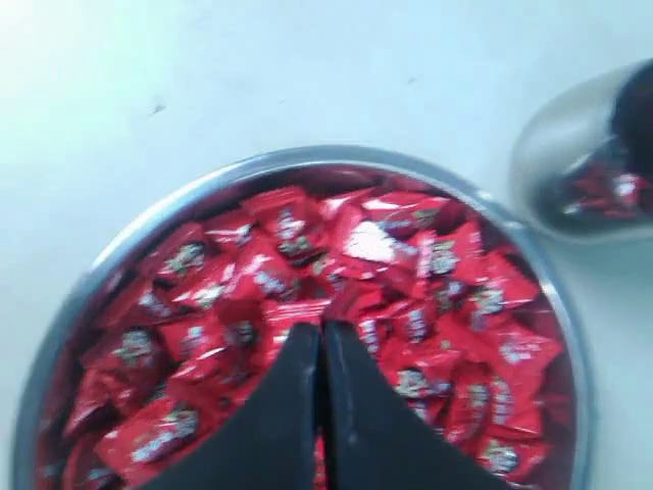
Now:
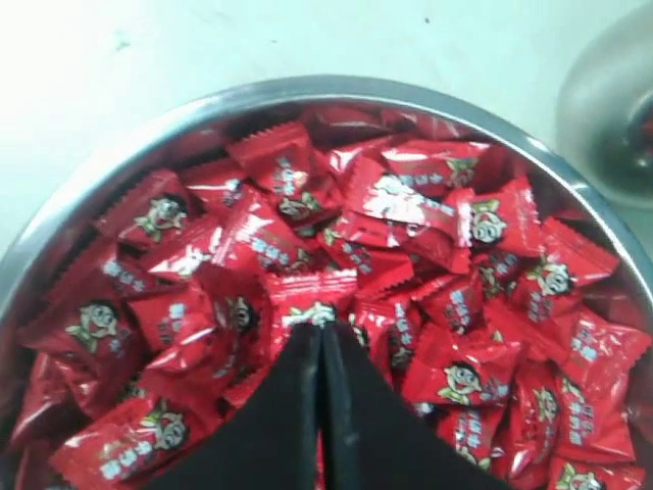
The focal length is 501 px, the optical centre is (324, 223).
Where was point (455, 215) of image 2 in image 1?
[417, 254]
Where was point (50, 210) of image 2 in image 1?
[99, 259]
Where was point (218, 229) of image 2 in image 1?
[231, 265]
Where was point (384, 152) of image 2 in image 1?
[365, 203]
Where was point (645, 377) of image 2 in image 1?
[554, 375]
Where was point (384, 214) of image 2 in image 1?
[361, 254]
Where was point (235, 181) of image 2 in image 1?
[245, 227]
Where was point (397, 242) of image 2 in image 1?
[370, 275]
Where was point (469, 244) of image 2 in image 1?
[426, 275]
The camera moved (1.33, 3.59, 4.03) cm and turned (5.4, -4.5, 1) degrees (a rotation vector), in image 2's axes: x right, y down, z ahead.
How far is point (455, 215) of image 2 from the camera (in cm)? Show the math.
Match in image 1: (417, 254)
Lens distortion: small
Corrected for the turn = (417, 254) rotated by (-5.4, 4.5, -1) degrees = (461, 301)
Shift in y = 301 - 215 = 86 px
Pixels from centre = 301 - 223 = 78 px
Depth = (focal length × move down - pixels from centre × move ahead) / shift = (501 × 3.59 - 78 × 4.03) / 86 = (1798.59 - 314.34) / 86 = 1484.25 / 86 = 17.3 cm
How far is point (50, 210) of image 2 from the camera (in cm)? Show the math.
Match in image 1: (99, 259)
Lens distortion: small
Corrected for the turn = (99, 259) rotated by (-5.4, 4.5, -1) degrees = (144, 309)
Shift in y = 309 - 210 = 99 px
Pixels from centre = 309 - 223 = 86 px
Depth = (focal length × move down - pixels from centre × move ahead) / shift = (501 × 3.59 - 86 × 4.03) / 99 = (1798.59 - 346.58) / 99 = 1452.01 / 99 = 14.7 cm
